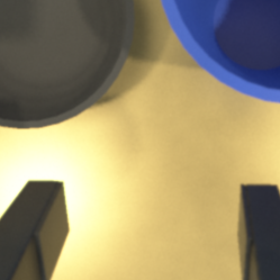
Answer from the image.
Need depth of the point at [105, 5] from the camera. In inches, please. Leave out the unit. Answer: 7.8
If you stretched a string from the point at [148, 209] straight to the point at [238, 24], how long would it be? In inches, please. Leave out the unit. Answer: 3.5
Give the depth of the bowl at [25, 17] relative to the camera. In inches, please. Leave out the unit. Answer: 8.2
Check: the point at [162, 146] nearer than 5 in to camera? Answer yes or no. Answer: no
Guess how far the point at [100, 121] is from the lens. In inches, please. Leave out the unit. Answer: 8.3
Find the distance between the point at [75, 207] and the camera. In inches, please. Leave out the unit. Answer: 8.5
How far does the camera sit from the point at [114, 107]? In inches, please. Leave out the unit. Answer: 8.2
